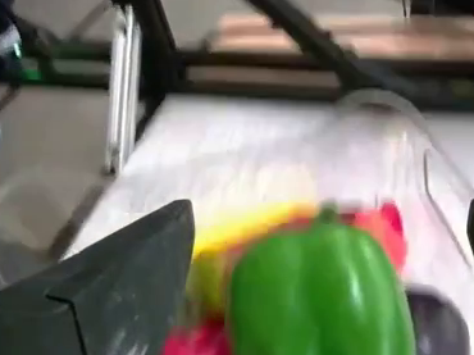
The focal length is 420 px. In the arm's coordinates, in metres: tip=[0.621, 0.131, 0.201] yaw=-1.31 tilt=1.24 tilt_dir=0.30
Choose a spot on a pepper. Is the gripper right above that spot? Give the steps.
Pepper: at (318, 317)
Where the gripper would land: (337, 301)
Gap right in the image ≈ -0.007 m
Gap up in the image ≈ -0.002 m
Image right, in the arm's axes = (cos(yaw), sin(yaw)) = (cos(-1.31), sin(-1.31)) = (0.258, -0.966)
Image up, in the arm's axes = (-sin(yaw), cos(yaw)) = (0.966, 0.258)
Move = gap right × image right + gap up × image up = -0.007 × (0.258, -0.966) + (-0.002) × (0.966, 0.258) = (-0.004, 0.006) m
Target = tip + move = (0.621, 0.131) + (-0.004, 0.006) = (0.617, 0.137) m
Length of the move = √((-0.004)² + 0.006²) = 0.007 m
Lined up (within 0.02 m)? 0.007 < 0.02, so yes
